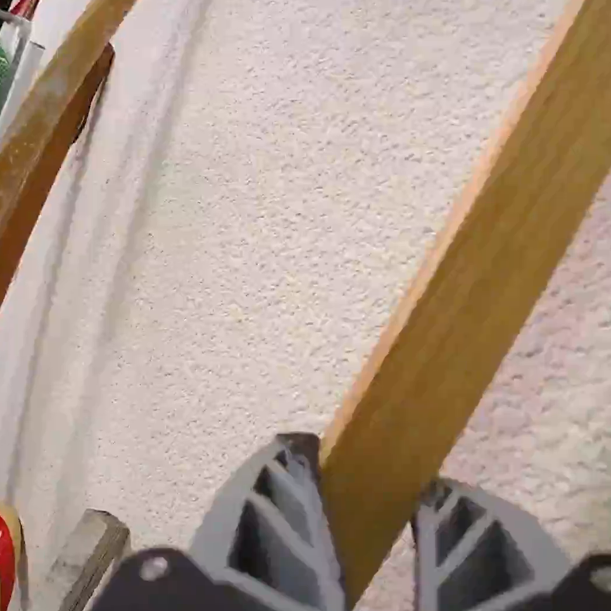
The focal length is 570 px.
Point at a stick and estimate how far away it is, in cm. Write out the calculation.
Location: (560, 156)
Edge pixels: (500, 124), (603, 181)
Apparent size = √((603 - 500)² + (181 - 124)²) = 118 px
Actual size ≈ 2.2 cm
Depth = focal length · actual size / apparent size = 570 · 2.2 / 118 = 10.6 cm
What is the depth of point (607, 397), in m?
0.126
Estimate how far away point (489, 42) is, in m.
0.175
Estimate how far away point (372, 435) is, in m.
0.108
